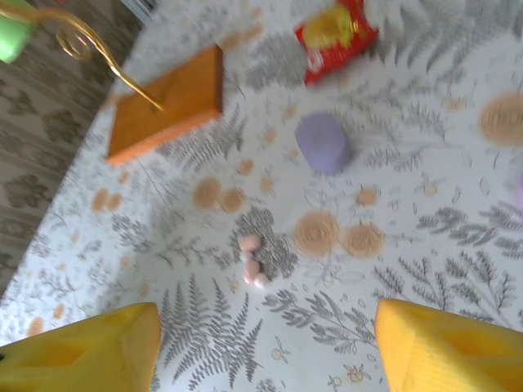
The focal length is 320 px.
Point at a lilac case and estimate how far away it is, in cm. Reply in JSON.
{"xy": [323, 143], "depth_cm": 27.9}
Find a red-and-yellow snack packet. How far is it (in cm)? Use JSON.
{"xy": [335, 28], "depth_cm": 32.7}
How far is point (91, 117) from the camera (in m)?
0.667
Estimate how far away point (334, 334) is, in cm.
24.1
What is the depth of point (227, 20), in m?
0.487
